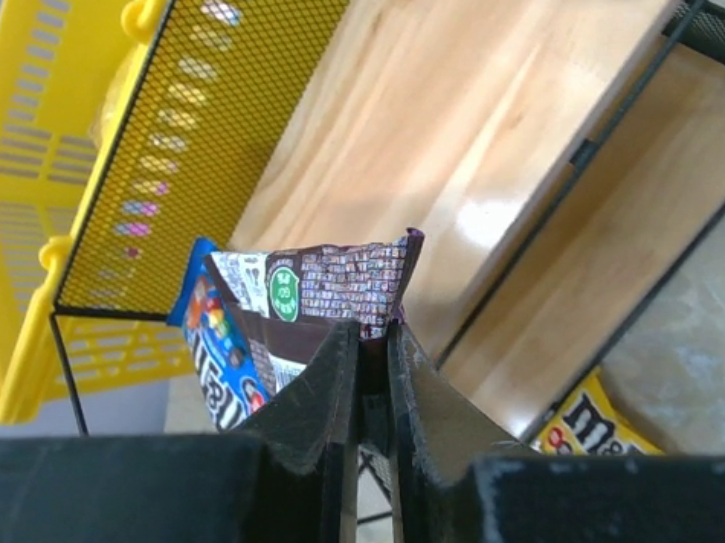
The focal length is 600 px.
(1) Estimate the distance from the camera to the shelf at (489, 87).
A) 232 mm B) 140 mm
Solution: A
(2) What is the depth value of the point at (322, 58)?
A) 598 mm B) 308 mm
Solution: B
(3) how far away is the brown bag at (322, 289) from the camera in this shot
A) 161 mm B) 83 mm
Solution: A
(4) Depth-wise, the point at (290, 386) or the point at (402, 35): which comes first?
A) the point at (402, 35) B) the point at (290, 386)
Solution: B
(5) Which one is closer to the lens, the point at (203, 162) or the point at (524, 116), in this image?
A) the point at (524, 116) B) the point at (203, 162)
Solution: A
